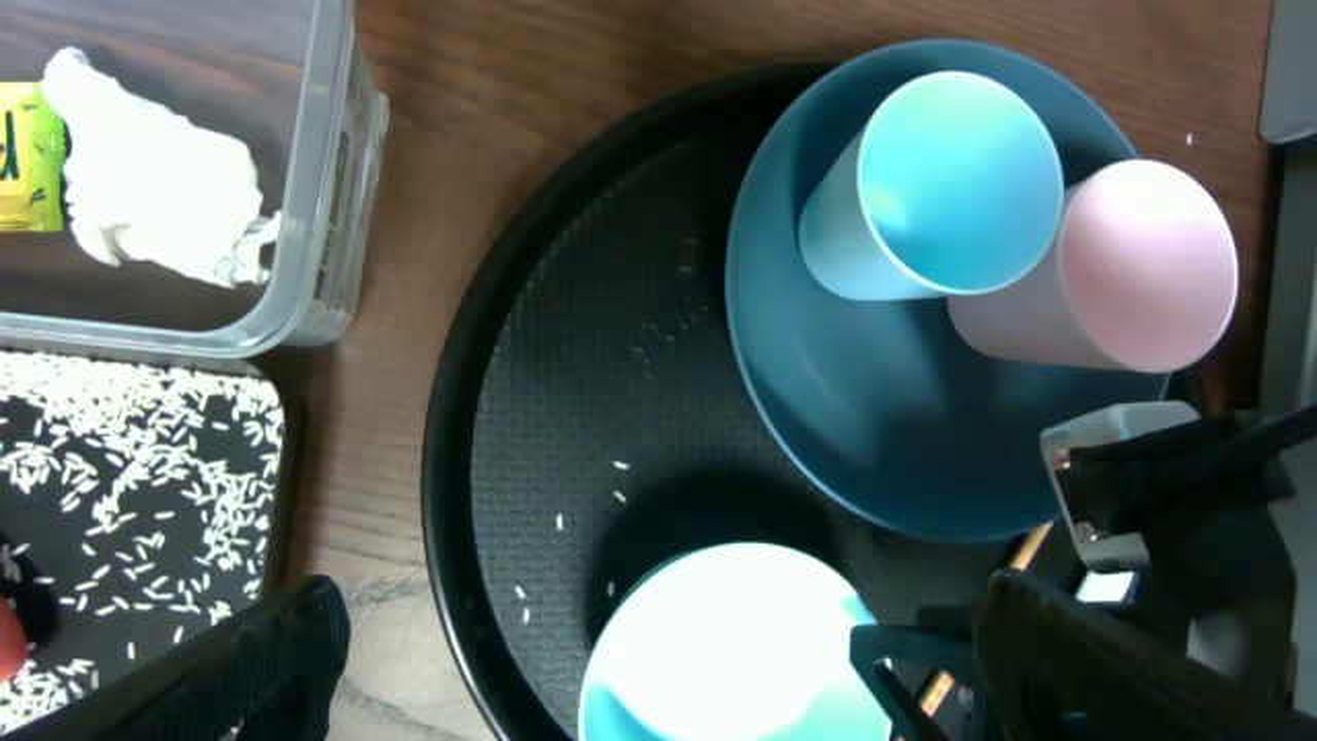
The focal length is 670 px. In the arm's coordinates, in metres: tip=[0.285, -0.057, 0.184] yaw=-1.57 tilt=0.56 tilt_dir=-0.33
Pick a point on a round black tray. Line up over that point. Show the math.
Round black tray: pixel (591, 404)
Going straight down, the gripper lands at: (570, 481)
Error right in the picture ≈ 0.008 m
Error up in the picture ≈ 0.033 m
Picture right, in the arm's axes = (cos(yaw), sin(yaw)) = (cos(-1.57), sin(-1.57)) = (0.001, -1.000)
Picture up, in the arm's axes = (-sin(yaw), cos(yaw)) = (1.000, 0.001)
Move = error right × picture right + error up × picture up = 0.008 × (0.001, -1.000) + 0.033 × (1.000, 0.001) = (0.033, -0.008) m
Goal = tip + move = (0.285, -0.057) + (0.033, -0.008) = (0.318, -0.065) m
Length of the move = √(0.033² + (-0.008)²) = 0.034 m
Lined up before moving (within 0.02 m)? 0.034 ≥ 0.02, so no
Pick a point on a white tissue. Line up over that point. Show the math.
White tissue: pixel (161, 196)
Going straight down, the gripper lands at: (570, 481)
Error right in the picture ≈ -0.148 m
Error up in the picture ≈ 0.103 m
Picture right, in the arm's axes = (cos(yaw), sin(yaw)) = (cos(-1.57), sin(-1.57)) = (0.001, -1.000)
Picture up, in the arm's axes = (-sin(yaw), cos(yaw)) = (1.000, 0.001)
Move = error right × picture right + error up × picture up = -0.148 × (0.001, -1.000) + 0.103 × (1.000, 0.001) = (0.103, 0.148) m
Goal = tip + move = (0.285, -0.057) + (0.103, 0.148) = (0.388, 0.091) m
Length of the move = √(0.103² + 0.148²) = 0.180 m
Lined up before moving (within 0.02 m)? 0.180 ≥ 0.02, so no
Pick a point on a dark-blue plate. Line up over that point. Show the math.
Dark-blue plate: pixel (908, 420)
Going straight down, the gripper lands at: (570, 481)
Error right in the picture ≈ 0.152 m
Error up in the picture ≈ 0.027 m
Picture right, in the arm's axes = (cos(yaw), sin(yaw)) = (cos(-1.57), sin(-1.57)) = (0.001, -1.000)
Picture up, in the arm's axes = (-sin(yaw), cos(yaw)) = (1.000, 0.001)
Move = error right × picture right + error up × picture up = 0.152 × (0.001, -1.000) + 0.027 × (1.000, 0.001) = (0.027, -0.152) m
Goal = tip + move = (0.285, -0.057) + (0.027, -0.152) = (0.312, -0.209) m
Length of the move = √(0.027² + (-0.152)²) = 0.154 m
Lined up before moving (within 0.02 m)? 0.154 ≥ 0.02, so no
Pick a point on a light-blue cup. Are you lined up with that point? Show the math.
Light-blue cup: pixel (931, 219)
Going straight down, the gripper lands at: (570, 481)
Error right in the picture ≈ 0.141 m
Error up in the picture ≈ 0.110 m
Picture right, in the arm's axes = (cos(yaw), sin(yaw)) = (cos(-1.57), sin(-1.57)) = (0.001, -1.000)
Picture up, in the arm's axes = (-sin(yaw), cos(yaw)) = (1.000, 0.001)
Move = error right × picture right + error up × picture up = 0.141 × (0.001, -1.000) + 0.110 × (1.000, 0.001) = (0.110, -0.141) m
Goal = tip + move = (0.285, -0.057) + (0.110, -0.141) = (0.395, -0.198) m
Length of the move = √(0.110² + (-0.141)²) = 0.179 m
Lined up (within 0.02 m)? 0.179 ≥ 0.02, so no
